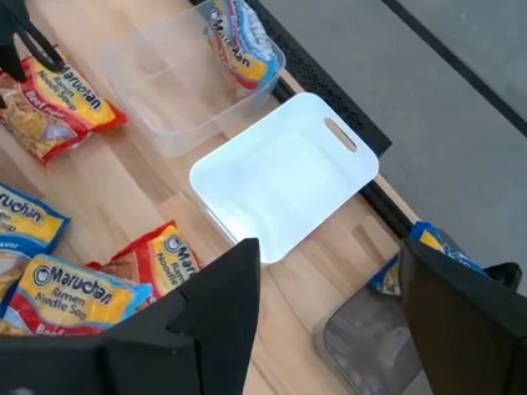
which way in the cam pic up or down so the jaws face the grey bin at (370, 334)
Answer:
Down.
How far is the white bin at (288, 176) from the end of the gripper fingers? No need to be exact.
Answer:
384 mm.
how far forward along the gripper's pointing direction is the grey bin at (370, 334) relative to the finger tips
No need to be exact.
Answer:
292 mm.
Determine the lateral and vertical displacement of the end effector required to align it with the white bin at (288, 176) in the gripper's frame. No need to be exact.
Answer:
Left 18 mm, then down 105 mm.
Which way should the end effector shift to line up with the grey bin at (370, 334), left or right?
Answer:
Right.
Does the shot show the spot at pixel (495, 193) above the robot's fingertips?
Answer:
Yes.
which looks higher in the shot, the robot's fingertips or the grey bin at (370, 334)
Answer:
The robot's fingertips.
